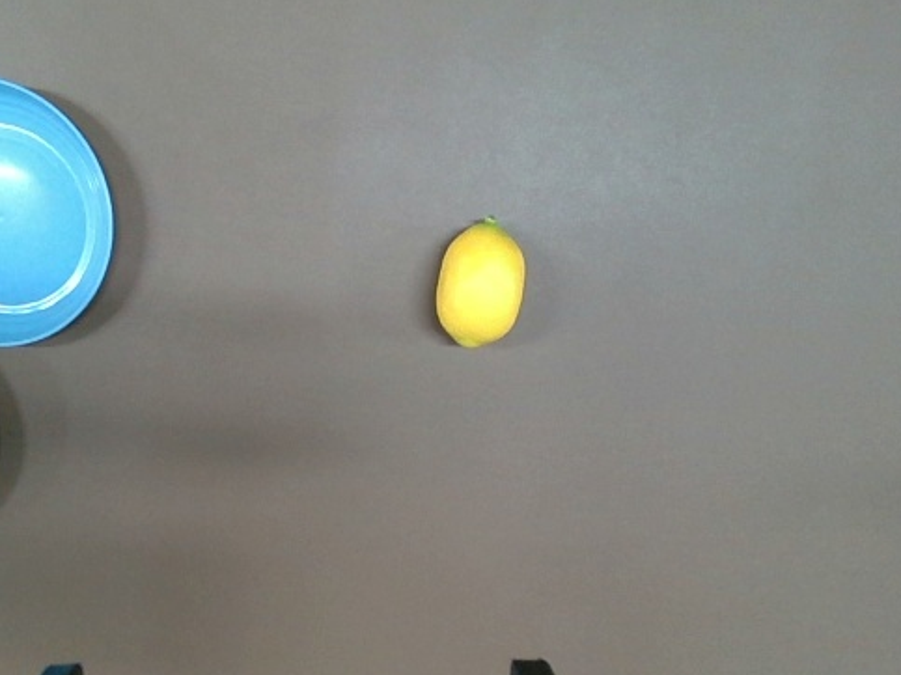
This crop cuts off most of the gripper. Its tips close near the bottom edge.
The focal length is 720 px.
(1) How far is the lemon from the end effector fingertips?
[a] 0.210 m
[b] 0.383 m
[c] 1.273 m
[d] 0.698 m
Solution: [b] 0.383 m
